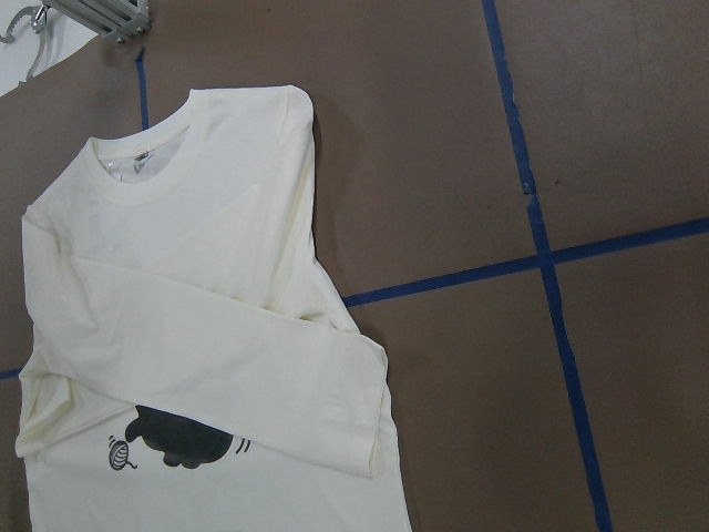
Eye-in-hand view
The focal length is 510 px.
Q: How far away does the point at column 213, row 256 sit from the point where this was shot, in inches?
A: 21.0
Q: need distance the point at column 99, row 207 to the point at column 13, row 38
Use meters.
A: 0.558
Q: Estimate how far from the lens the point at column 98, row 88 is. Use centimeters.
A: 64.7
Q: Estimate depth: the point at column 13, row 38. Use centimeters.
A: 92.7
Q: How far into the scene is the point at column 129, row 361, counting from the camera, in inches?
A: 22.3
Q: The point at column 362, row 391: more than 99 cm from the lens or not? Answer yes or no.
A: no
